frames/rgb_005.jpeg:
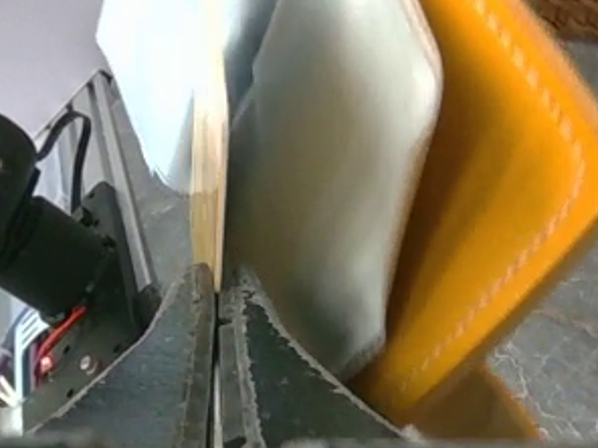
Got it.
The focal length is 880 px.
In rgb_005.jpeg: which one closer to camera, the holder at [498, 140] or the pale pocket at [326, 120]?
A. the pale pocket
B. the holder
B. the holder
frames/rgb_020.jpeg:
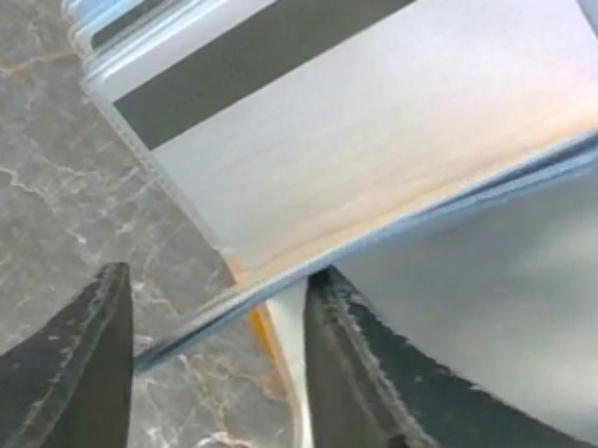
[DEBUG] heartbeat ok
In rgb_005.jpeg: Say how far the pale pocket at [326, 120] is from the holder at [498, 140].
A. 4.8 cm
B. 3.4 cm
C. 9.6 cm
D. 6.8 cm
B. 3.4 cm
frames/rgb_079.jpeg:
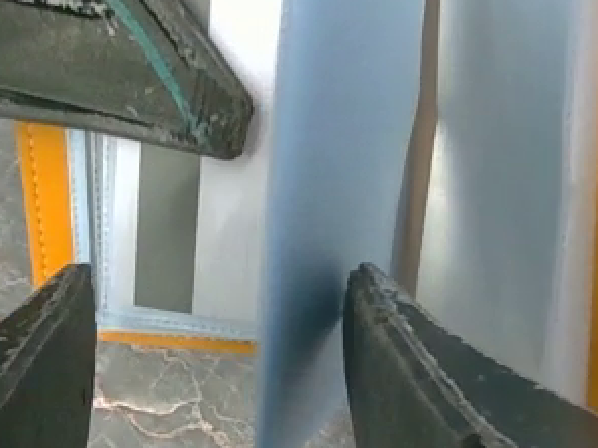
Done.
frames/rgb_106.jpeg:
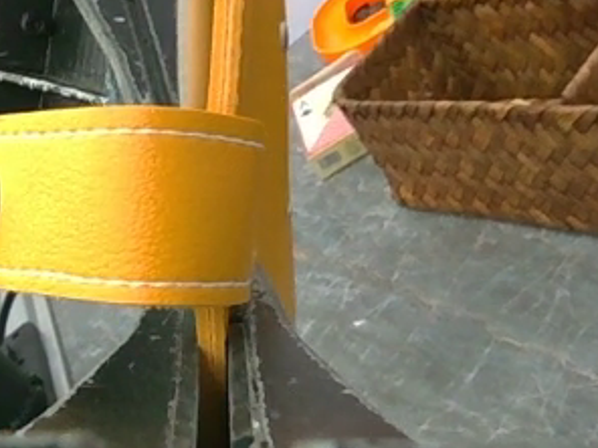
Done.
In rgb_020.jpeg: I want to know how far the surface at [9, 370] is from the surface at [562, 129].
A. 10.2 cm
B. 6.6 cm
A. 10.2 cm
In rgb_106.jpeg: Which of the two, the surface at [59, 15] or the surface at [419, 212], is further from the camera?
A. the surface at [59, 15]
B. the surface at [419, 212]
B. the surface at [419, 212]
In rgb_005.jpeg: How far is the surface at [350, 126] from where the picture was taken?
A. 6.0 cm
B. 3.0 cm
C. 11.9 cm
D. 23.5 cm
C. 11.9 cm
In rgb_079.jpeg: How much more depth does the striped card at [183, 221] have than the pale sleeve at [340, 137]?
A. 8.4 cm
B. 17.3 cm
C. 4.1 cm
C. 4.1 cm
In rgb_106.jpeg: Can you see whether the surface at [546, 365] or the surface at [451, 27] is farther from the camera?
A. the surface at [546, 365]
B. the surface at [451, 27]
B. the surface at [451, 27]
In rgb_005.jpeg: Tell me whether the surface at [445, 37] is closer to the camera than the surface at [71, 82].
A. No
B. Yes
B. Yes
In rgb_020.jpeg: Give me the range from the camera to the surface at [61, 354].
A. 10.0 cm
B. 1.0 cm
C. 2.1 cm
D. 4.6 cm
A. 10.0 cm
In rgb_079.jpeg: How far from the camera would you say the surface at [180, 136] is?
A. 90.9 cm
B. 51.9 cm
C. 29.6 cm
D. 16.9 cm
D. 16.9 cm
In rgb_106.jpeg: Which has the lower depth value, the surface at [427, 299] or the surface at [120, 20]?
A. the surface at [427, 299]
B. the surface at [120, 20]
B. the surface at [120, 20]
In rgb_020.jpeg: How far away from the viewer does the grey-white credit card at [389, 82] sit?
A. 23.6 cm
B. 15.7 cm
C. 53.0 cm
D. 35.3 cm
B. 15.7 cm
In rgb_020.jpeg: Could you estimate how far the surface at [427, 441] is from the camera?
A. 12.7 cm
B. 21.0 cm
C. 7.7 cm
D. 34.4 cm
C. 7.7 cm
